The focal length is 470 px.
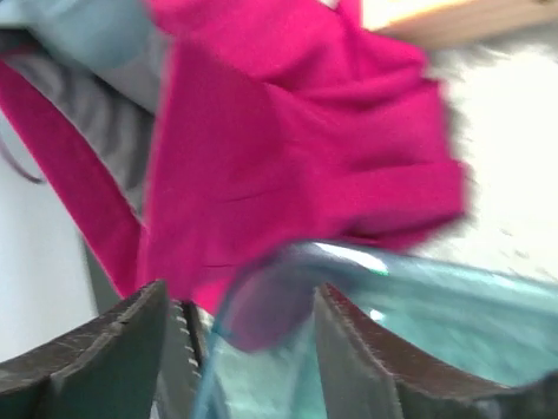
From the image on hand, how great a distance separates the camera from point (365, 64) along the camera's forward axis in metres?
0.337

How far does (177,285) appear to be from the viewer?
0.266 metres

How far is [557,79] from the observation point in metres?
0.311

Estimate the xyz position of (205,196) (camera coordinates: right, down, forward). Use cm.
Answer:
(-4.0, -0.7, 24.9)

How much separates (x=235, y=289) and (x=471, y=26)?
24.0 centimetres

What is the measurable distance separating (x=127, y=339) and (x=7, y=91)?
215 millimetres

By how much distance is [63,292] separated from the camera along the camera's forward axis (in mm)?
539

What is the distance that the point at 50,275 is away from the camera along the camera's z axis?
0.559 metres

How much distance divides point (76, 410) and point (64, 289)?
1.702 ft

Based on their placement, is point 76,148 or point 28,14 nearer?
point 28,14

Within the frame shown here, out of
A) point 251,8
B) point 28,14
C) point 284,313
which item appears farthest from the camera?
point 251,8

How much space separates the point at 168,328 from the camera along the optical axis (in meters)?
0.443

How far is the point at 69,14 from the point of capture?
238 mm

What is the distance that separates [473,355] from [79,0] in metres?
0.313

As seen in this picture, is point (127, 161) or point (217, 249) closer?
point (217, 249)

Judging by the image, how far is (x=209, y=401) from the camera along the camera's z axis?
0.311 meters

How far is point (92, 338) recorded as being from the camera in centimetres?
9.3

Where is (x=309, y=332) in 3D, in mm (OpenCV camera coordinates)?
(24, 96, 360)

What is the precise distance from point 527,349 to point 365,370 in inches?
10.01

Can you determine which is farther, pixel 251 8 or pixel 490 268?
pixel 251 8

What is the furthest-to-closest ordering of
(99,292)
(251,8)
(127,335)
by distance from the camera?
(99,292) > (251,8) > (127,335)

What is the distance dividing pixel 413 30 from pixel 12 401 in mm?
340

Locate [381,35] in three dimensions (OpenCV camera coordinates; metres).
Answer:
(0.072, -0.122, 0.338)
